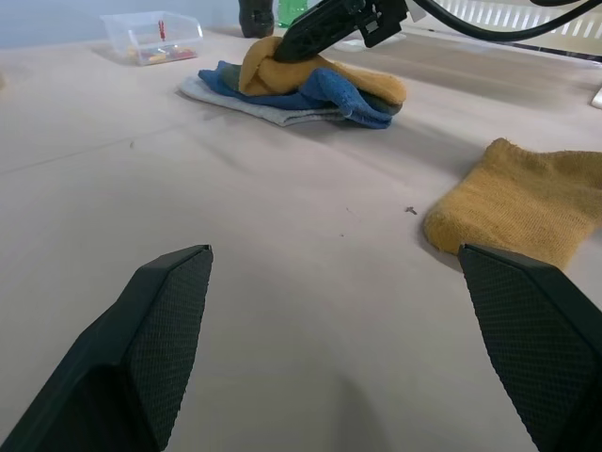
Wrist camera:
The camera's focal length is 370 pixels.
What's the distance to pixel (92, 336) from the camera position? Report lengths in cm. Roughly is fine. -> 6 cm
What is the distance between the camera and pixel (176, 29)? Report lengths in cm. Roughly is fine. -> 58 cm
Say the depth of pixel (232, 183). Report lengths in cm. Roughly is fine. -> 26 cm
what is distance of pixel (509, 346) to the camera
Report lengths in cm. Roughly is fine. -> 8 cm
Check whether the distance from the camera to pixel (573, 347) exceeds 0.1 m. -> nope
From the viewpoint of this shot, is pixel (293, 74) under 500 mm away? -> yep
